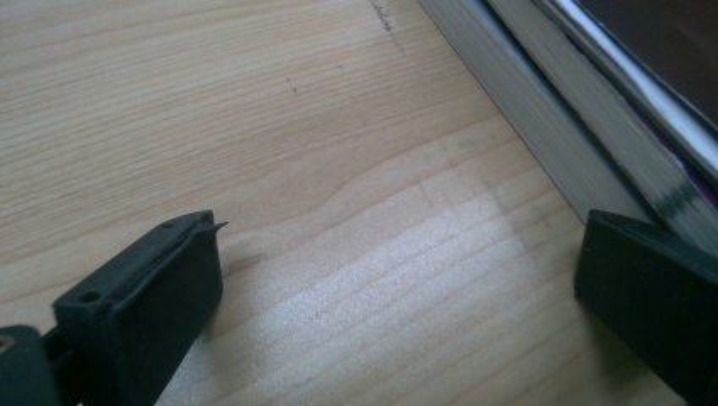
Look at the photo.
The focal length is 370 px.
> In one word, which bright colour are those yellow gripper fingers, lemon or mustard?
Black
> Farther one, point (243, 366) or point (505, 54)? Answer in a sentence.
Between point (243, 366) and point (505, 54), the more distant from the lens is point (505, 54).
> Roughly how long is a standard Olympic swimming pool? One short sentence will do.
An Olympic swimming pool is 50 metres long.
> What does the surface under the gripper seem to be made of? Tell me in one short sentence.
It seems to be made of light-coloured wood or a wood-look laminate.
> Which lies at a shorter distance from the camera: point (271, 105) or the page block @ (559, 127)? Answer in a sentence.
The nearer to the camera, of point (271, 105) and the page block @ (559, 127), is the page block @ (559, 127).
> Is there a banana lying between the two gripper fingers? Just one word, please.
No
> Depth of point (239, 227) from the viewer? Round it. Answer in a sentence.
From the lens, point (239, 227) is about 10 centimetres away.
